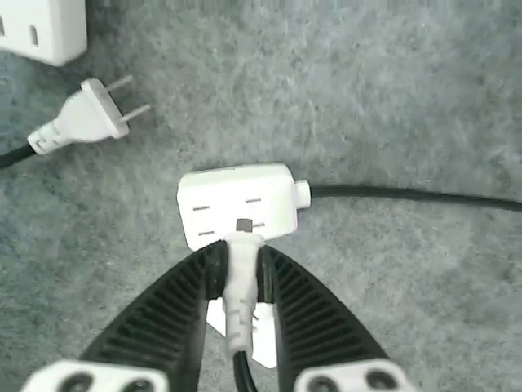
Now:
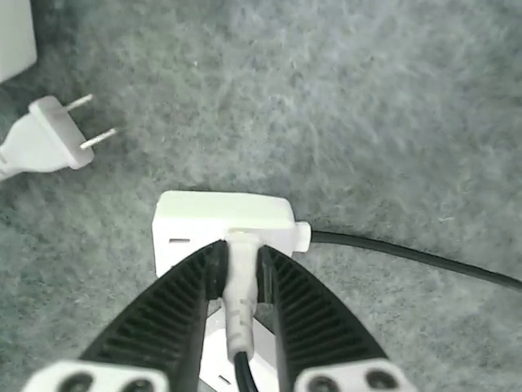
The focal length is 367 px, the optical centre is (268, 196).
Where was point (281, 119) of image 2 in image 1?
[284, 97]
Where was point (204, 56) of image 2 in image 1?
[221, 44]
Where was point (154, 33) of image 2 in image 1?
[181, 27]
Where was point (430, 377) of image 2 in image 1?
[419, 333]
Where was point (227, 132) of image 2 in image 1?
[239, 109]
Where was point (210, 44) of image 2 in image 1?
[226, 33]
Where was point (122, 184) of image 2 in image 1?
[151, 155]
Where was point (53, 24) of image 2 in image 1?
[101, 18]
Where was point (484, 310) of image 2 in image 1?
[464, 266]
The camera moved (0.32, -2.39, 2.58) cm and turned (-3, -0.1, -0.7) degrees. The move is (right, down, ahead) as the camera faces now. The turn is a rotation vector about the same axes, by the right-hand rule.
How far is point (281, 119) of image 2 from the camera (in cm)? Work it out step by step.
In image 1: (284, 97)
Lens distortion: small
With the camera's turn undone = (284, 97) rotated by (3, 0.1, 0.7) degrees = (286, 76)
Parallax in y = 76 − 119 = -43 px
Pixels from centre = 76 − 196 = -120 px
Depth = (focal length × move down − pixels from centre × move ahead) / parallax = (367 × (-2.39) − (-120) × 2.58) / (-43) = (-877.13 − (-309.6)) / (-43) = -567.53 / (-43) = 13.2 cm
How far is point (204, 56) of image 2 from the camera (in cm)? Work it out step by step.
In image 1: (221, 44)
Lens distortion: small
With the camera's turn undone = (221, 44) rotated by (3, 0.1, 0.7) degrees = (223, 20)
Parallax in y = 20 − 56 = -36 px
Pixels from centre = 20 − 196 = -176 px
Depth = (focal length × move down − pixels from centre × move ahead) / parallax = (367 × (-2.39) − (-176) × 2.58) / (-36) = (-877.13 − (-454.08)) / (-36) = -423.05 / (-36) = 11.8 cm
